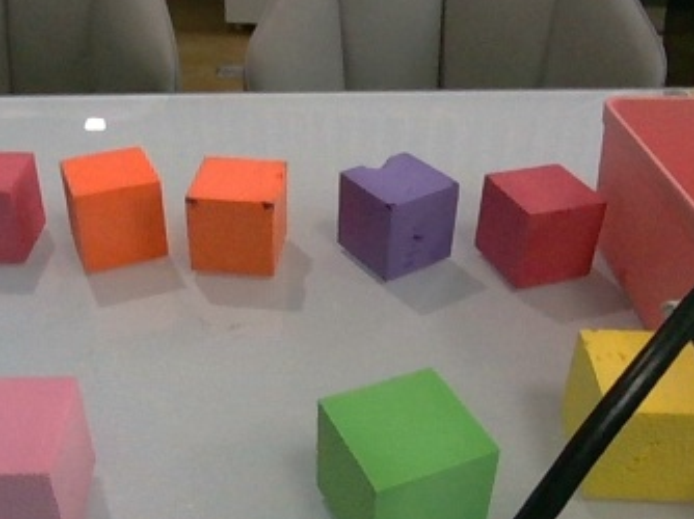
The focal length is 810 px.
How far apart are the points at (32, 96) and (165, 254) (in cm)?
52.9
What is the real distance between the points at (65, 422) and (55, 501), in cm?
3.5
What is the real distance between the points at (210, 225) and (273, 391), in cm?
11.9
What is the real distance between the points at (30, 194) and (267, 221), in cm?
17.2
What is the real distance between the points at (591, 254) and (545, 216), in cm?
4.3
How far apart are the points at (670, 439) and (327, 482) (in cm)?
16.3
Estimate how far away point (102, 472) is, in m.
0.422
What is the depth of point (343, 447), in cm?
37.4
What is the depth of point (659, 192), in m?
0.487
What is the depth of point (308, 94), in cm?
95.5
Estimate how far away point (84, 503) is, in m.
0.404
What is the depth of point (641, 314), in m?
0.527
